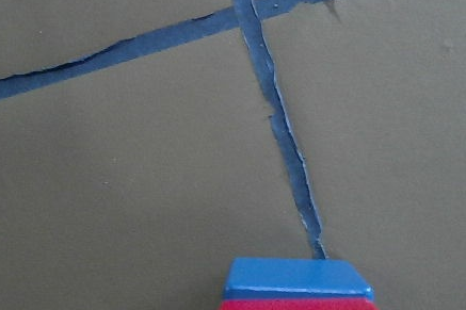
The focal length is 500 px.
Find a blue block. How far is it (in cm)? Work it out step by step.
Location: (255, 279)
Edges: (227, 278), (364, 279)
Size in the image = sqrt((364 - 227)^2 + (279 - 278)^2) = 137 px
Real size: about 4.8 cm
Depth = focal length * real size / size in the image = 500 * 4.8 / 137 = 17.5 cm
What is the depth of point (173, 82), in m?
0.220
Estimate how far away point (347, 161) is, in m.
0.216
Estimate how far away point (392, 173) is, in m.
0.215
